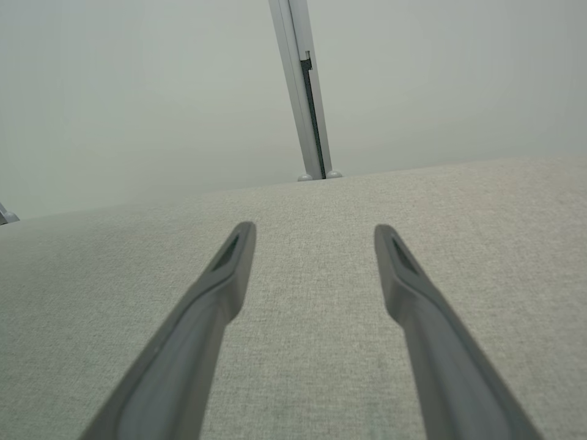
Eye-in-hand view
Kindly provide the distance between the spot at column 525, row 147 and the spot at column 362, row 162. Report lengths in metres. 0.338 m
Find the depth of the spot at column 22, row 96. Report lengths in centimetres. 75.1 cm
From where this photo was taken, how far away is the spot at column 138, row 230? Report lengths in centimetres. 38.1 cm
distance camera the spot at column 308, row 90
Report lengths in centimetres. 62.6 cm
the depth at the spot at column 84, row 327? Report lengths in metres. 0.252 m
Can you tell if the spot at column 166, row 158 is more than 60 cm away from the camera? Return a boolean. true
